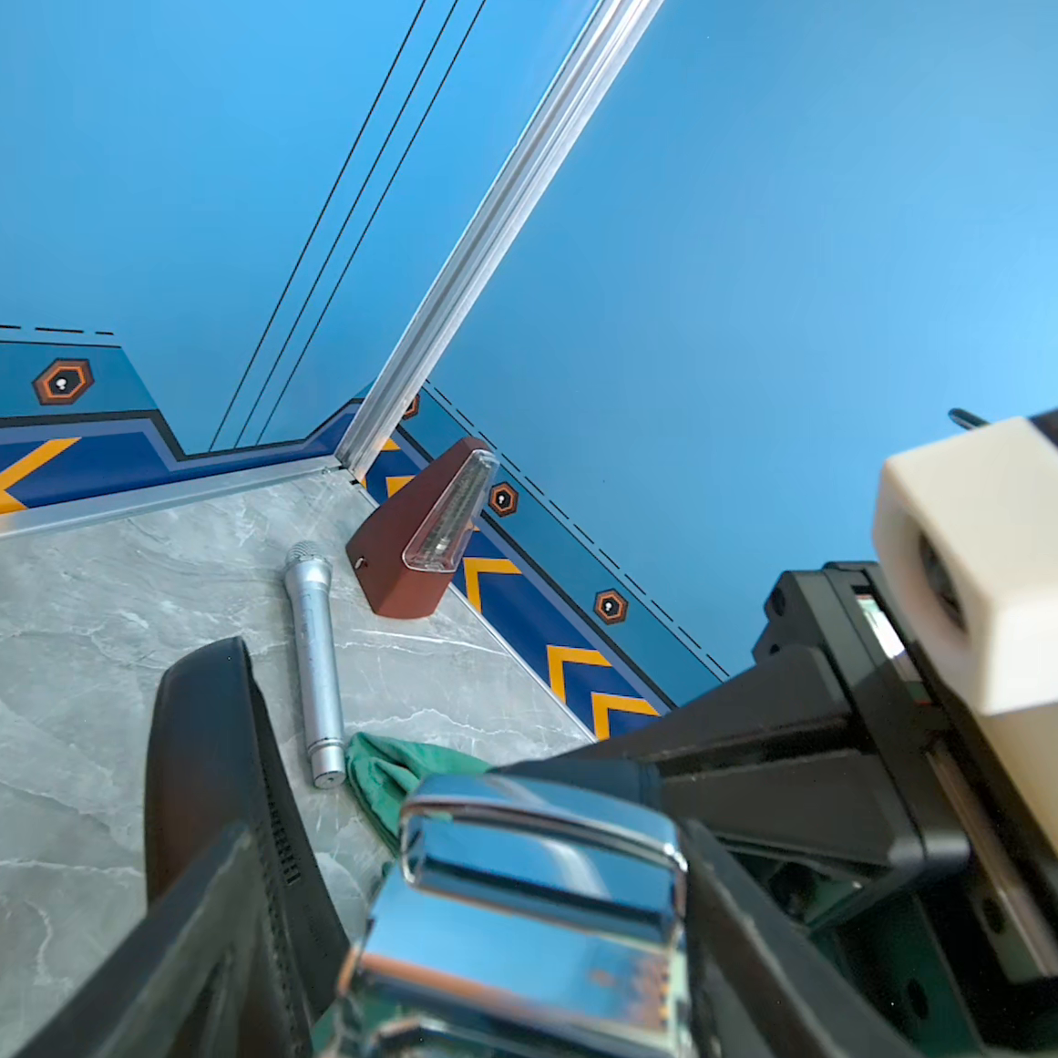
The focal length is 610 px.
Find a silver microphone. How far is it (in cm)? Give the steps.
Location: (310, 569)
Endpoints: (305, 541), (324, 788)
Apparent size = √((324 − 305)² + (788 − 541)²) = 248 px
Actual size ≈ 22.2 cm
Depth = focal length × actual size ÷ apparent size = 610 × 22.2 ÷ 248 = 54.6 cm
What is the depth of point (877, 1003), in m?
0.145
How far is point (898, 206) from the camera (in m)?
0.622
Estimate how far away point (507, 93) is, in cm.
66.0
